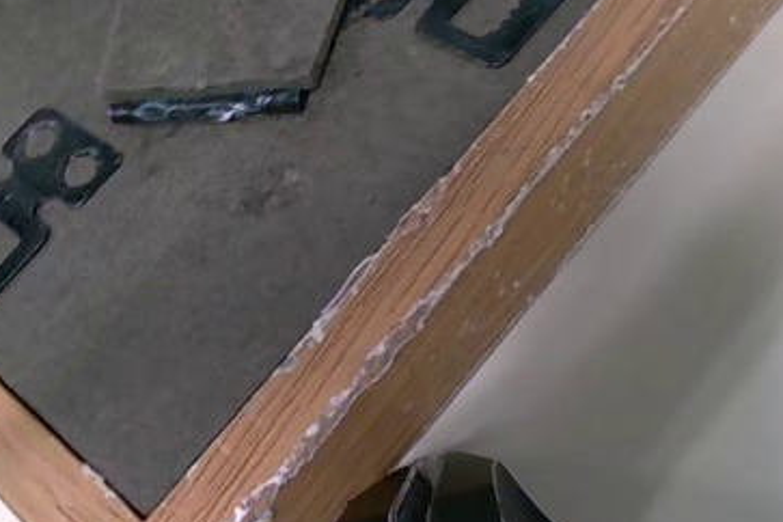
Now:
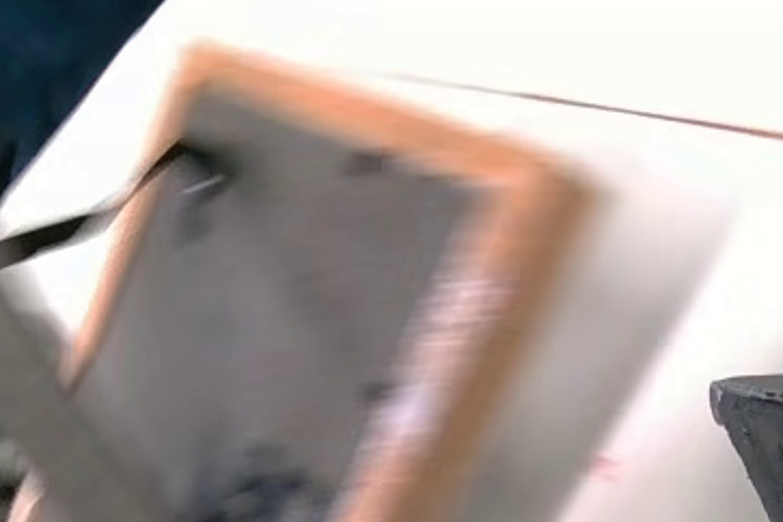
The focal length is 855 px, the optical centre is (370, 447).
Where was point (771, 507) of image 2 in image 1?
on the gripper
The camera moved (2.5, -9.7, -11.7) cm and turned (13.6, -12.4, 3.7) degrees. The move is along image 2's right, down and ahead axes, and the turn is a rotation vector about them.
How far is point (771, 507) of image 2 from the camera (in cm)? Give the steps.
Match in image 1: it moves with the camera, so can't triangulate
Depth: about 9.4 cm
